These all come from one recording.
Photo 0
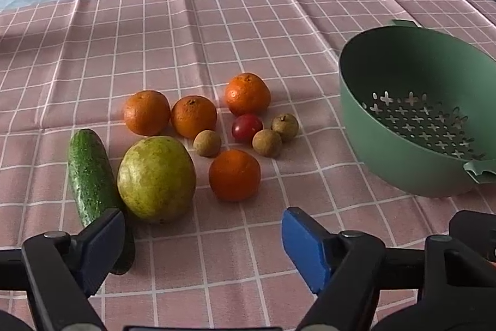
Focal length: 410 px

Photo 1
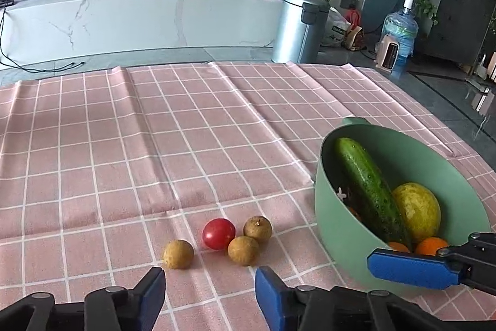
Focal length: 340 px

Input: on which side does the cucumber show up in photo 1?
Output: right
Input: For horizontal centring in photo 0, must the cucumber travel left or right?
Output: right
